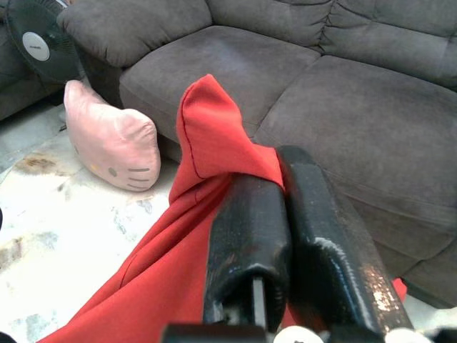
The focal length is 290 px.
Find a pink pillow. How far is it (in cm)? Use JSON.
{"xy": [113, 139], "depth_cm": 95.3}
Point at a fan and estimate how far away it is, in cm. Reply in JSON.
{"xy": [43, 44], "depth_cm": 105.8}
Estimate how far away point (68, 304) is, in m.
0.84
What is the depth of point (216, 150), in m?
0.07
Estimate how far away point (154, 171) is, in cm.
103.7
